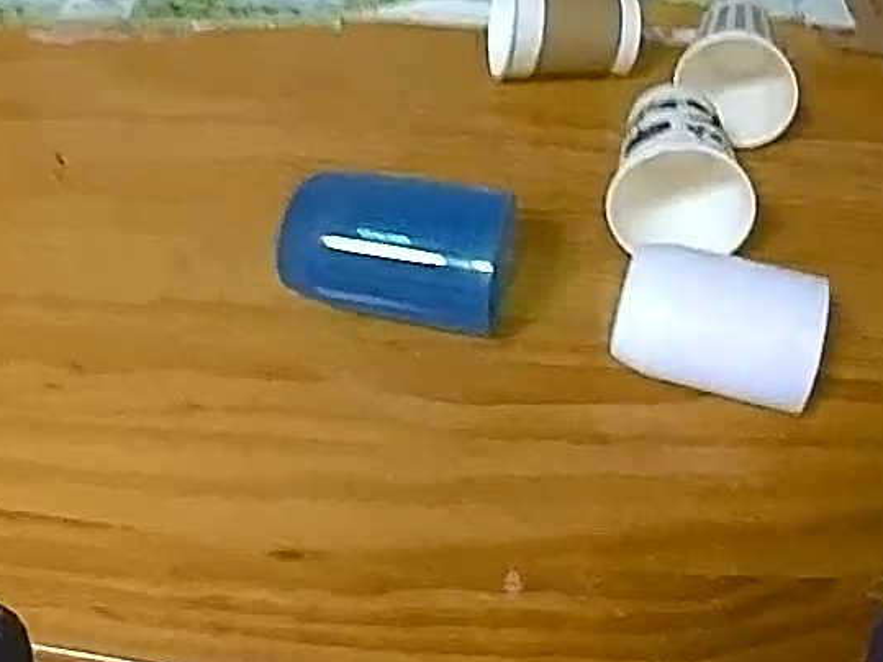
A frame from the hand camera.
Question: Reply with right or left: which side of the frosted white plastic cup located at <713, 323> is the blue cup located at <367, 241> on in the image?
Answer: left

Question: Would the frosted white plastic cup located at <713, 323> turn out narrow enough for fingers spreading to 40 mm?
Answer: no

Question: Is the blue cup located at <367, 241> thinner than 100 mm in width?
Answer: yes

